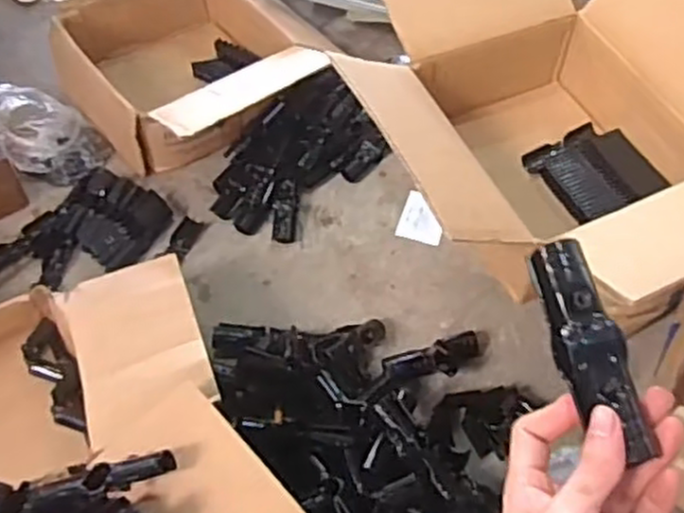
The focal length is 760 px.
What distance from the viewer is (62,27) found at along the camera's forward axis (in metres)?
1.251

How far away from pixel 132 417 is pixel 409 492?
1.005 feet

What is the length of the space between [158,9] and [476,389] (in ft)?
2.933

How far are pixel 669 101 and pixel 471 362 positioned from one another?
426 mm

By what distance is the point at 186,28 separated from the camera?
4.649 feet

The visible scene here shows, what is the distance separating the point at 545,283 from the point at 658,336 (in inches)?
24.16

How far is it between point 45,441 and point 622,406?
2.406 ft

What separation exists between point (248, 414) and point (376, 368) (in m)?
0.175

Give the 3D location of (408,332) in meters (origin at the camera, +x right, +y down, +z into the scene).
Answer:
(0.092, 0.104, 1.041)

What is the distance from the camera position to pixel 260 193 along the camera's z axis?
116.8cm

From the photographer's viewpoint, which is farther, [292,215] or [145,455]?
[292,215]

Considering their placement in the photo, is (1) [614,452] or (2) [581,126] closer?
(1) [614,452]

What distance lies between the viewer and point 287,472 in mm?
897

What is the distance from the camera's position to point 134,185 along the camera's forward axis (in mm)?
1175

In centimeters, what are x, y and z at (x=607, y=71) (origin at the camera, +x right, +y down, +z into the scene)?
(36.7, -25.5, 101.3)

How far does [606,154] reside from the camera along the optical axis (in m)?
1.017

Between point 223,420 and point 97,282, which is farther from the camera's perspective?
point 97,282

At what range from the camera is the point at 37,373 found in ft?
3.156

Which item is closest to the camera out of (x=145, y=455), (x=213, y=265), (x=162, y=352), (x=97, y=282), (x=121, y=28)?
(x=145, y=455)

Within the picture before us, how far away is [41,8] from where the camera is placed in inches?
55.37

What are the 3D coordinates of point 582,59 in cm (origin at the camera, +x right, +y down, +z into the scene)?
(34.0, -27.9, 104.0)

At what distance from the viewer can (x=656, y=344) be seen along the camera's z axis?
0.967 m

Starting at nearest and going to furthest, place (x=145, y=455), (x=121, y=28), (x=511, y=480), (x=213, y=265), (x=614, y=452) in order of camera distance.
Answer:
(x=614, y=452) < (x=511, y=480) < (x=145, y=455) < (x=213, y=265) < (x=121, y=28)
